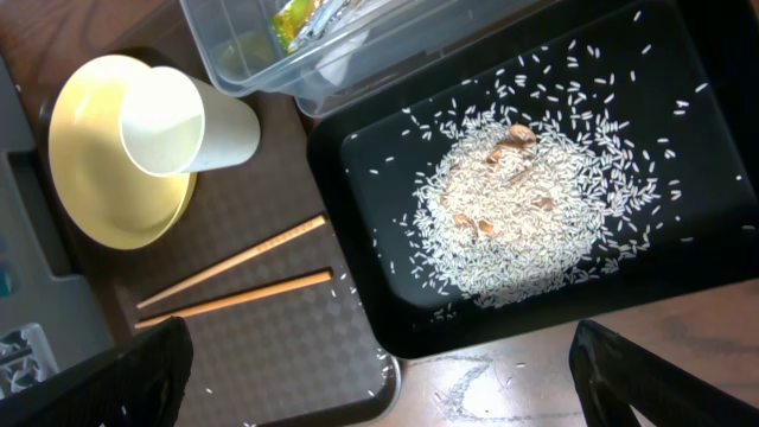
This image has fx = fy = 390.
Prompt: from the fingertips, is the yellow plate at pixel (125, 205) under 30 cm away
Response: No

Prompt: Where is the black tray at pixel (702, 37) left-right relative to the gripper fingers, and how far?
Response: Right by 19.8 cm

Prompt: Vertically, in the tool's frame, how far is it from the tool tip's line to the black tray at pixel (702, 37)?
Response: Up by 7.1 cm

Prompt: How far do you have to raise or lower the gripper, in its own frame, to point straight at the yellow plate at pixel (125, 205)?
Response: Down by 8.6 cm

